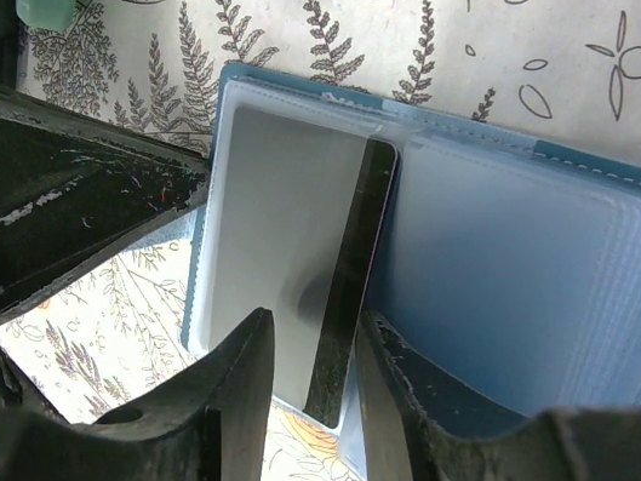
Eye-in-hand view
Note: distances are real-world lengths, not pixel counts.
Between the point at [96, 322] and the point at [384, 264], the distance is 15.8 centimeters.
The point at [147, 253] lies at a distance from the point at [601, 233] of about 16.2 centimeters.
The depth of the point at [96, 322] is 23.8 centimeters.
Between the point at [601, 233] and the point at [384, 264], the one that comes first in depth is the point at [601, 233].
